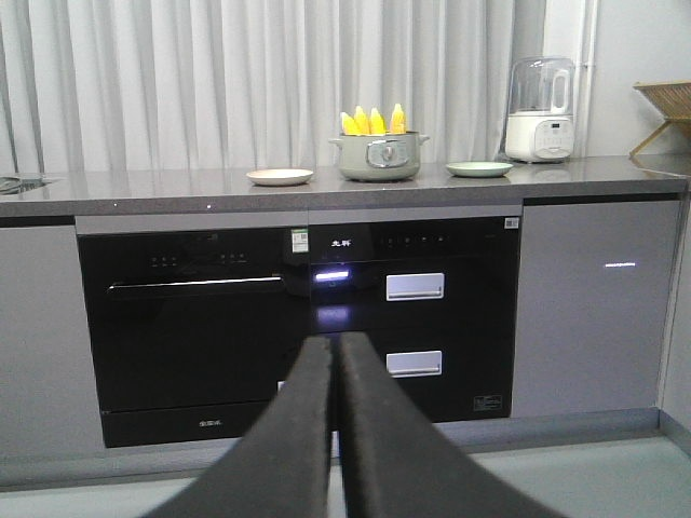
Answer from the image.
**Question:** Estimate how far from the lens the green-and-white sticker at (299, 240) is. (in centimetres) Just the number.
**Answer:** 140.2

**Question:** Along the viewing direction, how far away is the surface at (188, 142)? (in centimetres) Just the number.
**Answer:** 194.1

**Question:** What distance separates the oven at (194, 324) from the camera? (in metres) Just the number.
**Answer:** 1.410

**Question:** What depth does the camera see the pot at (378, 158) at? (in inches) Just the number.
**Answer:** 57.3

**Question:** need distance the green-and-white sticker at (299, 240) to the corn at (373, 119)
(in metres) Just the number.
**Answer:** 0.485

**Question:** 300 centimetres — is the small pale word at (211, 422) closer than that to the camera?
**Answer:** yes

